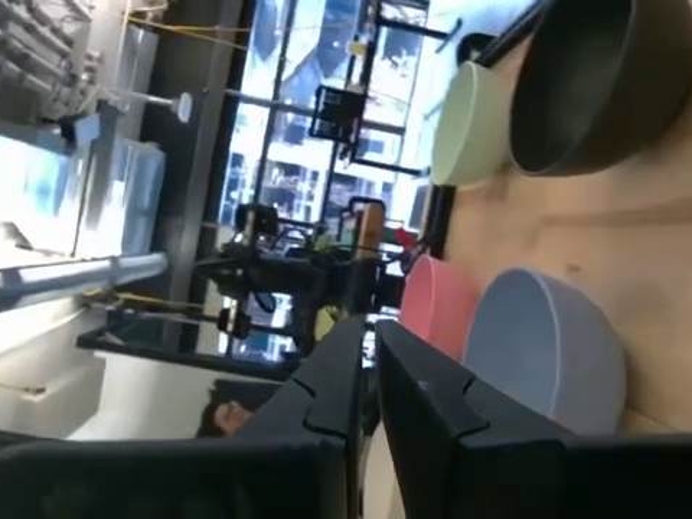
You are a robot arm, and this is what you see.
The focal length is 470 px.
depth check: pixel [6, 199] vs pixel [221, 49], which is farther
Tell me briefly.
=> Looks like pixel [221, 49].
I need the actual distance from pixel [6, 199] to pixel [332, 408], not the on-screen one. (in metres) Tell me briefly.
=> Estimated: 3.38m.
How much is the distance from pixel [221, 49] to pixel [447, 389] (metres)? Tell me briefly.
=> Looks like 4.71m.
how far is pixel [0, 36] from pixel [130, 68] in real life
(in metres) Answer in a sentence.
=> They're about 1.40m apart.
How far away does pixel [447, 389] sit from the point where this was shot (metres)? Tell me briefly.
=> 0.07m or so.
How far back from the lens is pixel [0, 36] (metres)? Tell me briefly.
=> Looks like 2.71m.
